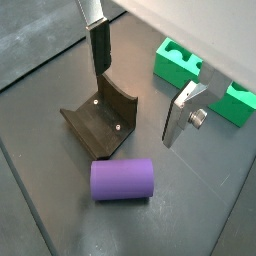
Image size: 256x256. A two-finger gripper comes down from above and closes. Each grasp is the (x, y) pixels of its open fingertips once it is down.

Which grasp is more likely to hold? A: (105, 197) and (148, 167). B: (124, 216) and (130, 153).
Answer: B

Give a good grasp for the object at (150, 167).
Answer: [[113, 211], [131, 157]]

